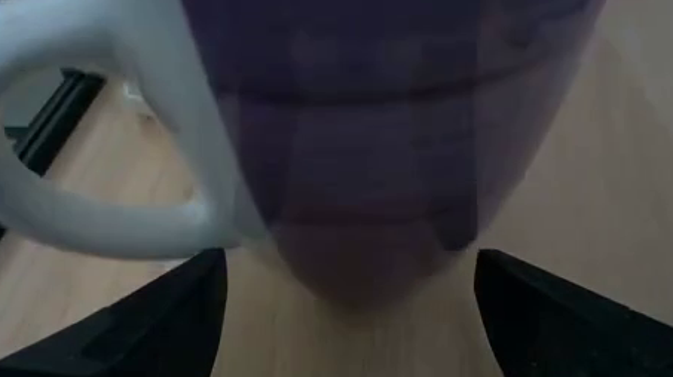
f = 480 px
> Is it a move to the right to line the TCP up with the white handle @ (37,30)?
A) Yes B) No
B) No
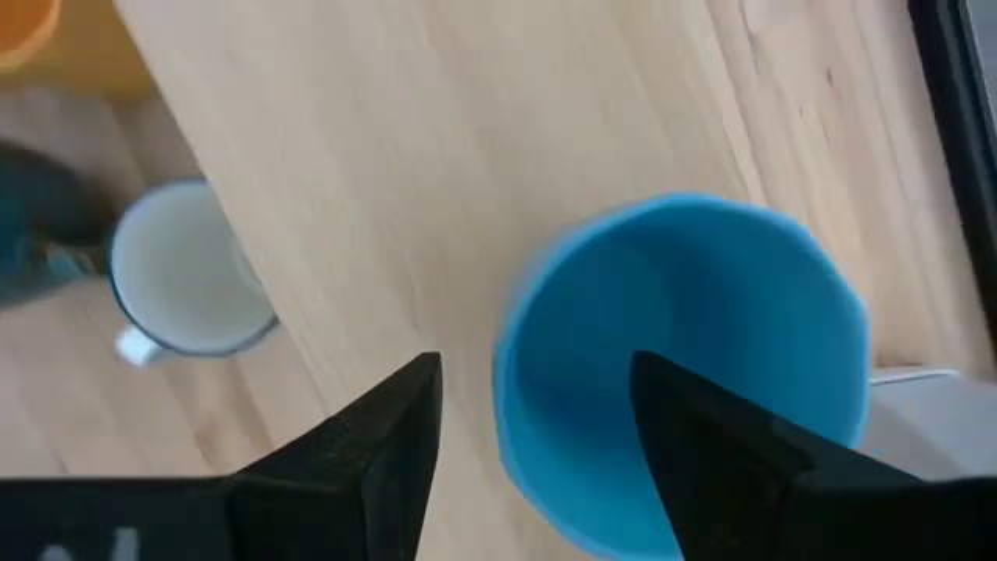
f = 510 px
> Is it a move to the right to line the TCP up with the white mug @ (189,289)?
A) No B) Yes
A) No
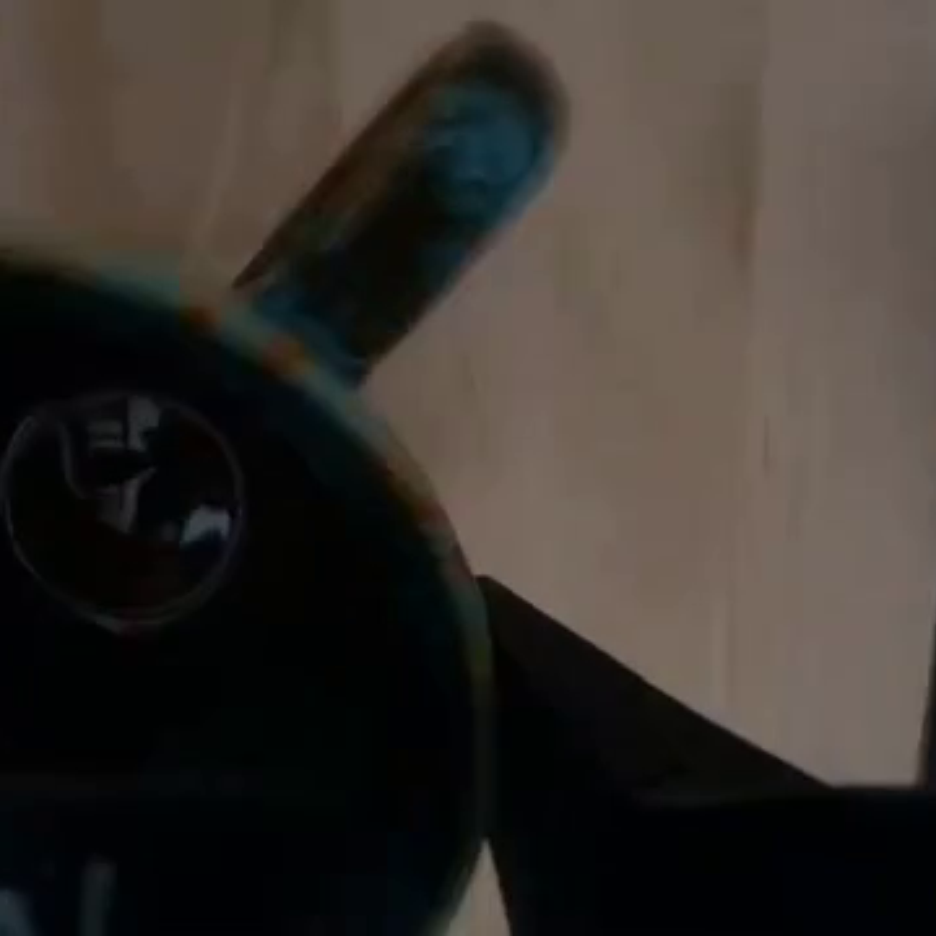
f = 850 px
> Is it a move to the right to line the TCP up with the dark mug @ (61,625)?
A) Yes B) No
B) No
